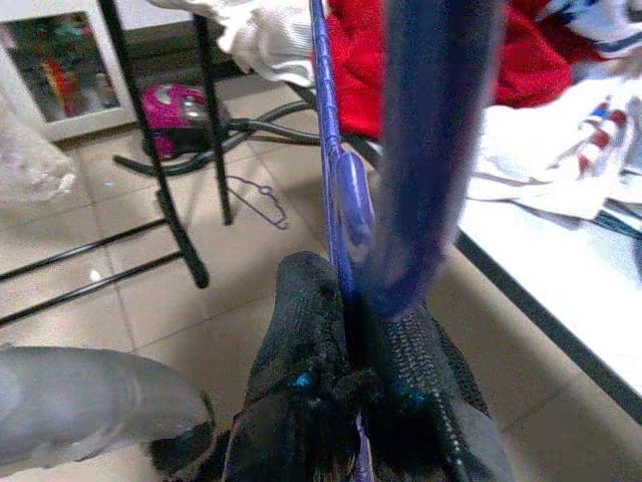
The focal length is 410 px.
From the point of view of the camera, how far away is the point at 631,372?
0.682ft

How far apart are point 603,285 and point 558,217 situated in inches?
2.23

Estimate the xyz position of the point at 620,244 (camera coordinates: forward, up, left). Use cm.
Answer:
(26.5, -0.5, -19.8)

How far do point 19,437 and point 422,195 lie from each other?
0.43 m

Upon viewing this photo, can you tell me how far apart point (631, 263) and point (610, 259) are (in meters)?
0.01

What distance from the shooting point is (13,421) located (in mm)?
337

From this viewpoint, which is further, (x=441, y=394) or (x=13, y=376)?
(x=13, y=376)

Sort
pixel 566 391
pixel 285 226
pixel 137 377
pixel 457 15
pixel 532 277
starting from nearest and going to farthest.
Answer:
1. pixel 457 15
2. pixel 532 277
3. pixel 137 377
4. pixel 566 391
5. pixel 285 226

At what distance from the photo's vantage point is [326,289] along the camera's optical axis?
75 mm

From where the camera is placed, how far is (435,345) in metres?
0.06

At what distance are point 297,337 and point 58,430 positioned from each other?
42.2cm

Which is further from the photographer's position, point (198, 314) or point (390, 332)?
point (198, 314)

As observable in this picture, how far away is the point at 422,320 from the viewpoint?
6.6 cm

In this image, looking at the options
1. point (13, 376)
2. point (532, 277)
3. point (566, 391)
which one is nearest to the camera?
point (532, 277)

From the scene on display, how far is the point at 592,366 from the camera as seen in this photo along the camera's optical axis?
214 millimetres

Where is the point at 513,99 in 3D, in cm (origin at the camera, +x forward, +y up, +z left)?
(28.8, 9.8, -13.8)

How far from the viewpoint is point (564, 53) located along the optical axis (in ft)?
0.98

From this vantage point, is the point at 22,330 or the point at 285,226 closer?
the point at 22,330

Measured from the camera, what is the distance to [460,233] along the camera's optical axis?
0.27 meters

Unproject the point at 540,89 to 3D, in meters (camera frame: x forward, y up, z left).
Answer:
(0.280, 0.103, -0.153)

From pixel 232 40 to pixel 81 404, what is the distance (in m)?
0.39

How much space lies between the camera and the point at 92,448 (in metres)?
0.42

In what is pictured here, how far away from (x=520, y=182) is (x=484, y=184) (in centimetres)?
2.2
